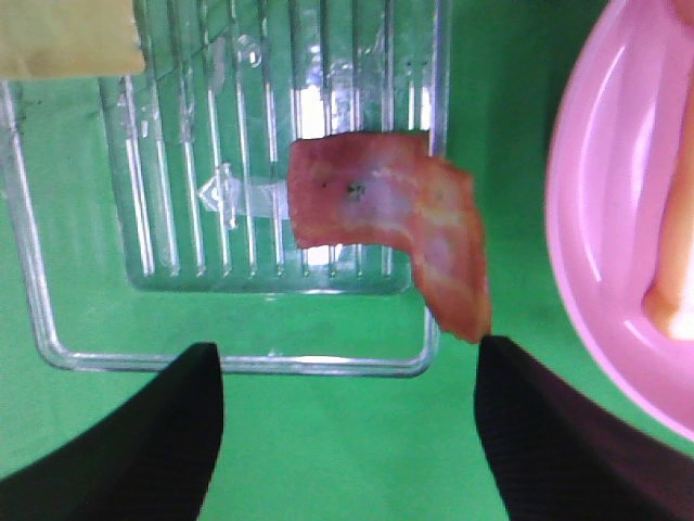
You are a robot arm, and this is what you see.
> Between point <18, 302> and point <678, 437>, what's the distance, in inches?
11.2 in.
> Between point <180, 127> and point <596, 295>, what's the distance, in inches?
6.6 in.
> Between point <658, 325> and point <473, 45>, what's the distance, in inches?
4.7 in.
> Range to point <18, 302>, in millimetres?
236 mm.
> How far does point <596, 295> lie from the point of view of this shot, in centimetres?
19.8 cm.
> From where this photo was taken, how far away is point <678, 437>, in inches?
8.7 in.
